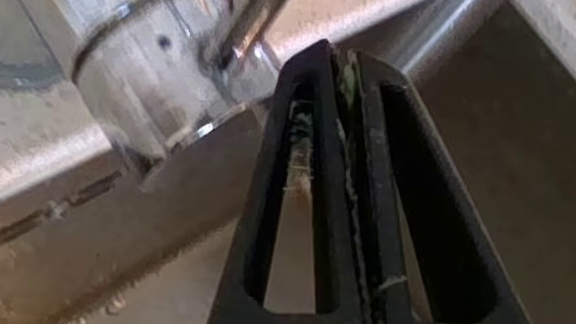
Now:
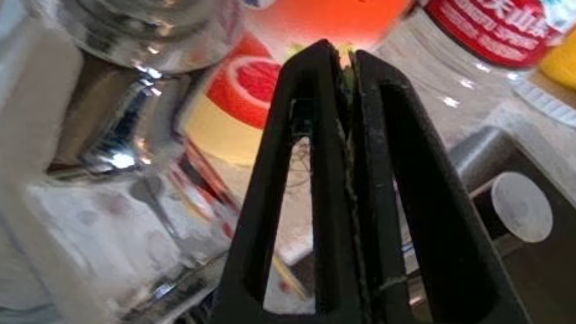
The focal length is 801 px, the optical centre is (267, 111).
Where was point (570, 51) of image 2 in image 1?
out of view
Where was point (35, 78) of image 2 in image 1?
out of view
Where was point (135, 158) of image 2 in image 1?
out of view
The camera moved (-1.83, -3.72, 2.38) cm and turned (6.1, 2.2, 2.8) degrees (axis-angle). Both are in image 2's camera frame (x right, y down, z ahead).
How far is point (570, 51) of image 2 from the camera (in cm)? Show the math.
Match in image 1: out of view, so can't triangulate
Depth by eye ≈ 38.5 cm
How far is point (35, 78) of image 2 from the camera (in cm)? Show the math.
Match in image 1: out of view, so can't triangulate
Depth by eye ≈ 15.3 cm
